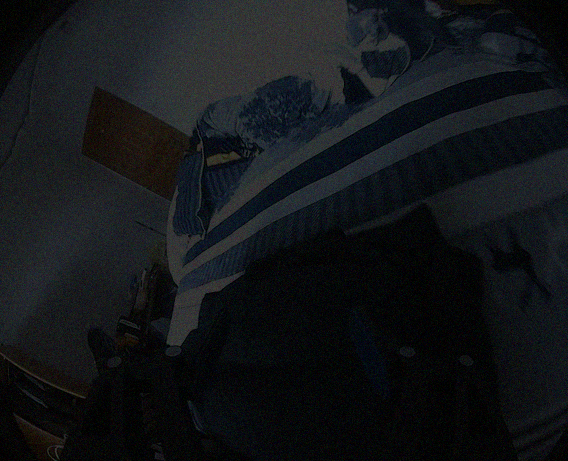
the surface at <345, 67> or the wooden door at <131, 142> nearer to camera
The surface at <345, 67>
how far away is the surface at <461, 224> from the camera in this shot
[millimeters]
Roughly 215 mm
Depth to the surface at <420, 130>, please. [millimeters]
Roughly 309 mm
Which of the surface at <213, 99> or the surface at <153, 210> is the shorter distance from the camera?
The surface at <213, 99>
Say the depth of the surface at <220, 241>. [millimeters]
Roughly 765 mm
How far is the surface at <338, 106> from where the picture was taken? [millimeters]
Roughly 550 mm
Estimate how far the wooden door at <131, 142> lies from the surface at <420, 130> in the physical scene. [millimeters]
Roughly 2495 mm
